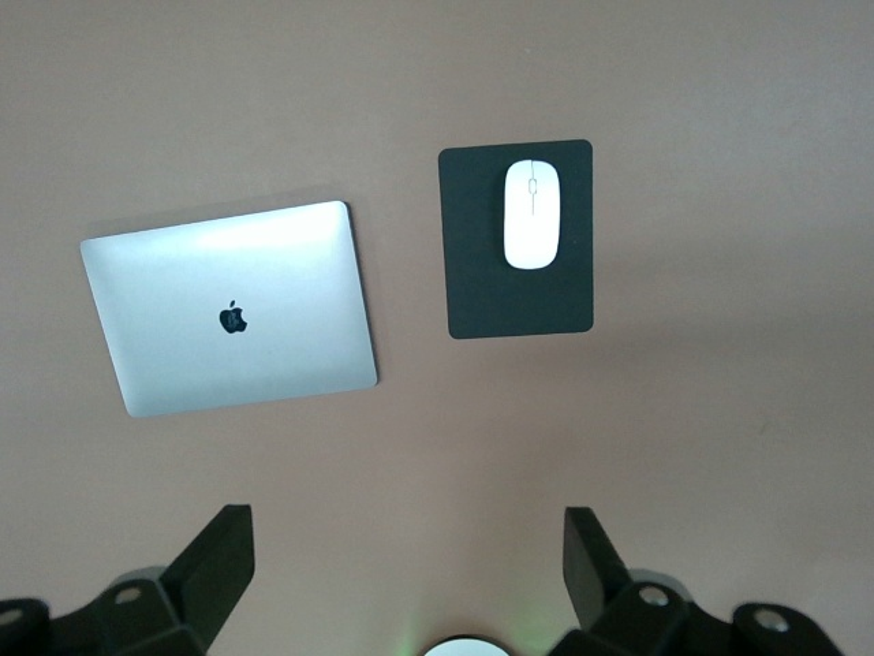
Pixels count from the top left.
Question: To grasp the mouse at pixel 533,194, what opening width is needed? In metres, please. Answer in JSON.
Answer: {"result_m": 0.058}

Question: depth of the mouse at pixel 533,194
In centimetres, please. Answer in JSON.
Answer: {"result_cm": 55.0}

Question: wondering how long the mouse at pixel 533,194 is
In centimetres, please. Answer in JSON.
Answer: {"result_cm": 11.2}

